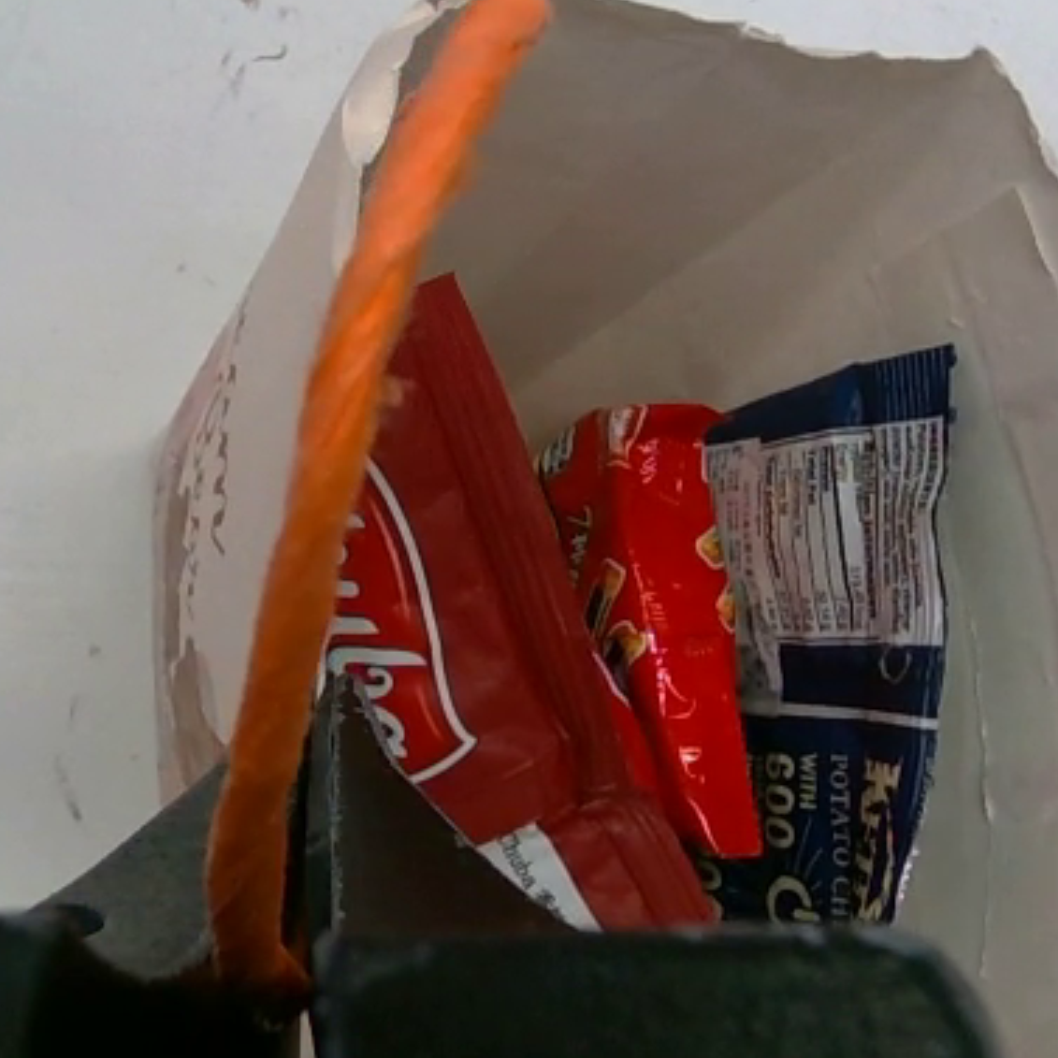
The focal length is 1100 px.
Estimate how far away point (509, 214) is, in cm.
23.4
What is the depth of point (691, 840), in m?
0.236
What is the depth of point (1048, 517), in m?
0.208
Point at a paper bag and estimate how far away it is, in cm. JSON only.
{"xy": [717, 214], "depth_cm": 23.8}
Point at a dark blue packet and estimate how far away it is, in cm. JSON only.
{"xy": [829, 467], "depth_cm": 24.0}
